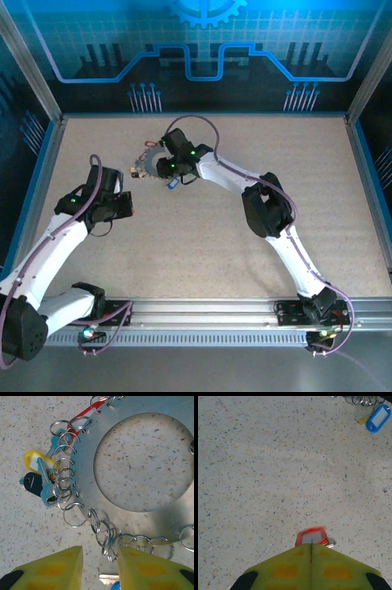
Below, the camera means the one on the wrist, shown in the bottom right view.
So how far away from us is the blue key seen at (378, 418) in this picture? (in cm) 24.8 centimeters.
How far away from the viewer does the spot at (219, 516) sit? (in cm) 22.3 centimeters.
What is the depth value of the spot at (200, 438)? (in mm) 226 millimeters.
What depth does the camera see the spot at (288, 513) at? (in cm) 23.0 centimeters.
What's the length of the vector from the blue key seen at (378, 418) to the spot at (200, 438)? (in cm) 25.0 centimeters.
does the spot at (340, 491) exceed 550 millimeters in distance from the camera No.
